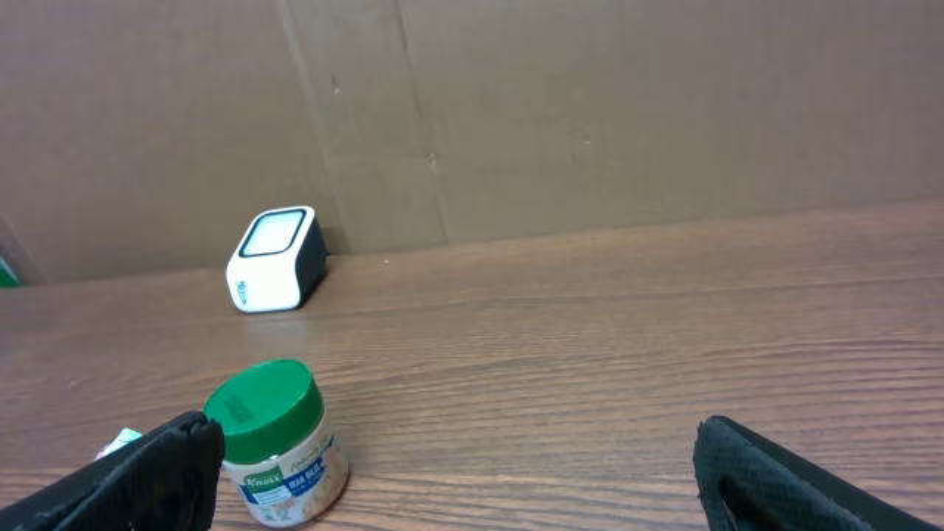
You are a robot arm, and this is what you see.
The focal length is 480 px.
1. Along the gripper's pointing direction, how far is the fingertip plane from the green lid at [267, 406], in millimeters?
146 millimeters
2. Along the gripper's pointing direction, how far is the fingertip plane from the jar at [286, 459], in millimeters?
129 millimeters
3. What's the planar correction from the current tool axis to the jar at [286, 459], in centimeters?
Left 10.5 centimeters, down 14.5 centimeters
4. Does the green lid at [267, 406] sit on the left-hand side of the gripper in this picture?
Yep
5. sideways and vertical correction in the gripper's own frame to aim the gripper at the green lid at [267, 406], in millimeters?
Left 118 millimeters, down 120 millimeters
